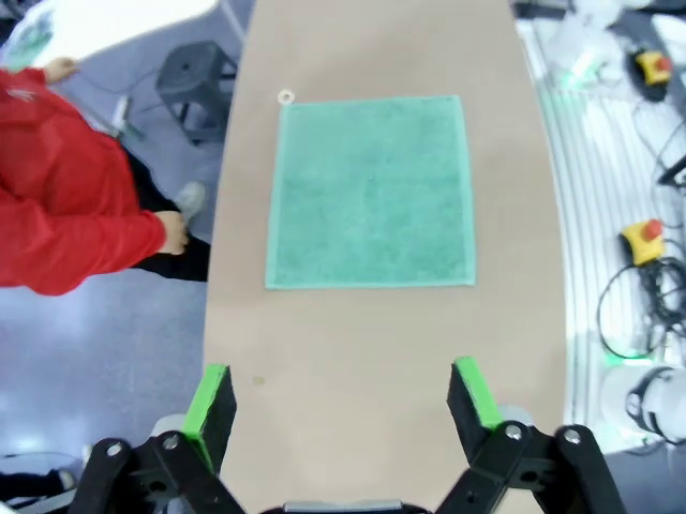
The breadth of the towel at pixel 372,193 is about 339 millimeters.
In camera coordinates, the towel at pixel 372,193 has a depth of 636 millimeters.
